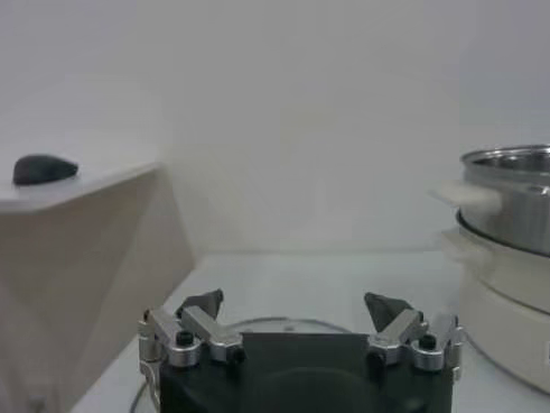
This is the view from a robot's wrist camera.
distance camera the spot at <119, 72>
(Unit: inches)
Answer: 27.9 in
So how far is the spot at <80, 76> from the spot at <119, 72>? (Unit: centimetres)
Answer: 8.2 cm
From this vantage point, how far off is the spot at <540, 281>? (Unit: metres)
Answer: 0.335 m
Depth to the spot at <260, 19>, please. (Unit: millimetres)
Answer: 652 mm
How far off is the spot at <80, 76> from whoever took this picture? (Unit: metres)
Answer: 0.719 m
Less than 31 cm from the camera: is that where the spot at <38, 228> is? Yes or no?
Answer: no
